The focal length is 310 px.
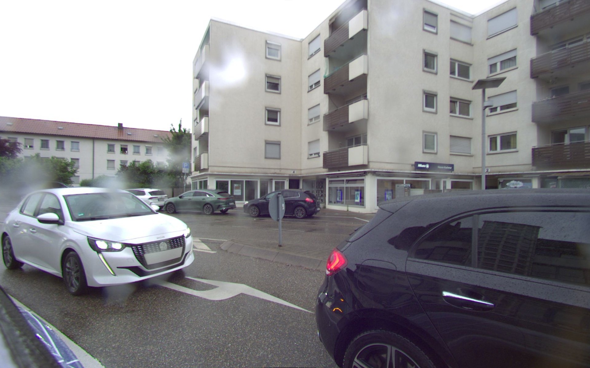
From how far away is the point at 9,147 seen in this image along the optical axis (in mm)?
45047

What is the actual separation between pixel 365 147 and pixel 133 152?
152ft

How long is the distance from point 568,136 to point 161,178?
1475 inches

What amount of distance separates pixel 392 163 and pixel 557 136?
11.6 m

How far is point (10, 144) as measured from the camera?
3940 centimetres

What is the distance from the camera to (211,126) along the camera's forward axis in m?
23.7

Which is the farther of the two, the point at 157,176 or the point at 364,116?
the point at 157,176

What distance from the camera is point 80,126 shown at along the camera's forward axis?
52623 mm

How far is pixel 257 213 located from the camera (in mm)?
16230

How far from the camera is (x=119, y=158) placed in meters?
51.5

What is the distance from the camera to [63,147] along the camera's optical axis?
48.2m

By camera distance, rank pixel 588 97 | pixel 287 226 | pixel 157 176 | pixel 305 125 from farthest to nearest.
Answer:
pixel 157 176 → pixel 305 125 → pixel 588 97 → pixel 287 226

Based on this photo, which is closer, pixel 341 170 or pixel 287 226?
pixel 287 226

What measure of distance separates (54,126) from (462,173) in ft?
191

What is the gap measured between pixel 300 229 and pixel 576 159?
683 inches

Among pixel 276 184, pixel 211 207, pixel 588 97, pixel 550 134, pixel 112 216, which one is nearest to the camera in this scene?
pixel 112 216

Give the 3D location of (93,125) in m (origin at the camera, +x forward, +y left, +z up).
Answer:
(53.52, 34.30, 9.69)

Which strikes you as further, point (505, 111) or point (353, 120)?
point (505, 111)

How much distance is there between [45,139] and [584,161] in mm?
61642

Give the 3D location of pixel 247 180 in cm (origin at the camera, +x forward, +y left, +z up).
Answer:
(2479, 349, 22)

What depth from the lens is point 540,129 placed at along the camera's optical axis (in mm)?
19563

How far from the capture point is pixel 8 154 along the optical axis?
3912 cm

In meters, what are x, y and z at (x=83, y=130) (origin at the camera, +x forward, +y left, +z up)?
(51.16, 34.56, 8.47)
